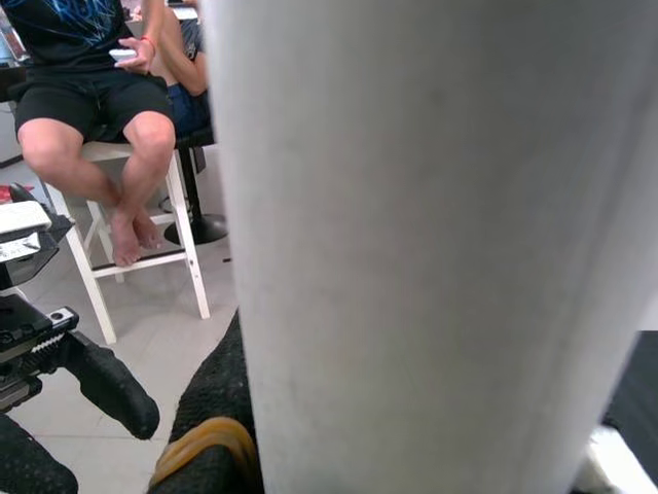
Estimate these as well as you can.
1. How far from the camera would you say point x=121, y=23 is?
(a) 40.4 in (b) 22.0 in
(a)
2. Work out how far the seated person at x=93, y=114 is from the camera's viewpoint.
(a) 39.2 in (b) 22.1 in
(a)
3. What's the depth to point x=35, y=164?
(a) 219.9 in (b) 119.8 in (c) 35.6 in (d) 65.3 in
(c)
